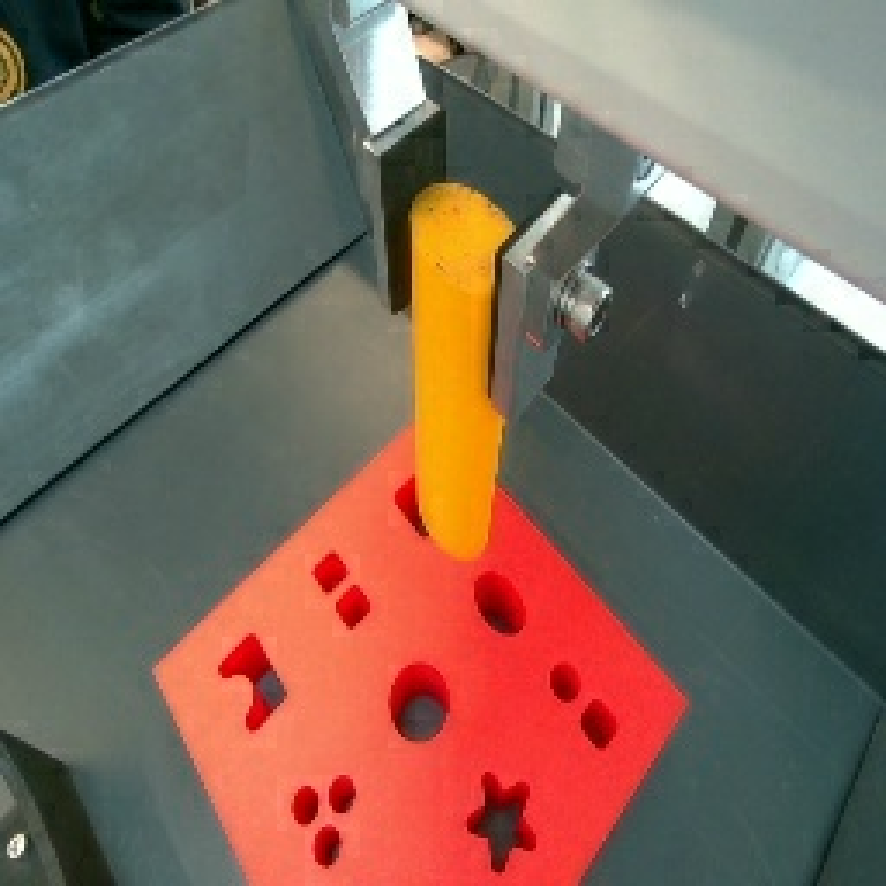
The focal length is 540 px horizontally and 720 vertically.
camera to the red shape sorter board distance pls about 31.5 cm
